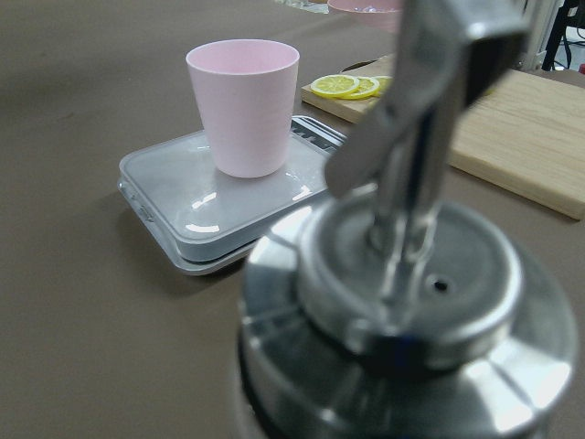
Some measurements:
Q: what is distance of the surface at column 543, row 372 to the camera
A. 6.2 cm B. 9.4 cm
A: B.
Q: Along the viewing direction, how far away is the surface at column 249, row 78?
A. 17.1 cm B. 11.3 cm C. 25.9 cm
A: C.
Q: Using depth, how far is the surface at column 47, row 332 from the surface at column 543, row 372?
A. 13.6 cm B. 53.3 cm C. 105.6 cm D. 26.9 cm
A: D.
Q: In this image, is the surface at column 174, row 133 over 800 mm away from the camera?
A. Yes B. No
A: B.
